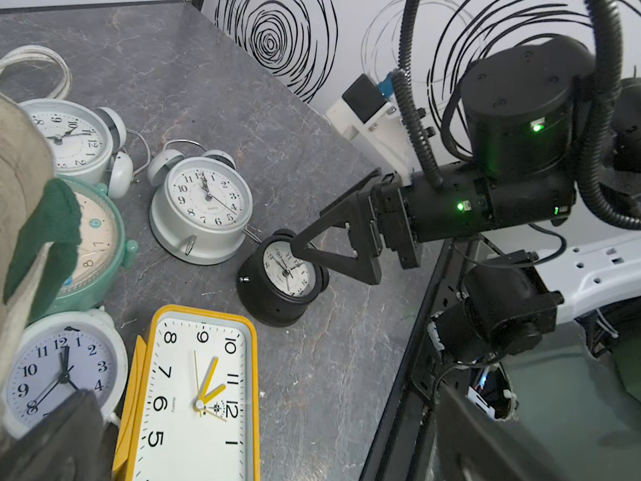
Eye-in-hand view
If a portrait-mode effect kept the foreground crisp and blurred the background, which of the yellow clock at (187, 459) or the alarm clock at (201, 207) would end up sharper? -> the yellow clock
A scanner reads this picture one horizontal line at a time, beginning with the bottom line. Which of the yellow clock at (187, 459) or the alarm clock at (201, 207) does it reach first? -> the yellow clock
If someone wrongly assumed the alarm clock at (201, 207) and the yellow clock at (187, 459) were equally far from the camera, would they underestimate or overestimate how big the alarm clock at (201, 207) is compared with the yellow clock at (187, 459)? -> underestimate
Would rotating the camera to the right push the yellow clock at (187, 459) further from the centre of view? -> yes
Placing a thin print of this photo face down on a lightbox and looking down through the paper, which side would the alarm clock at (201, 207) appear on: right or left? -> right
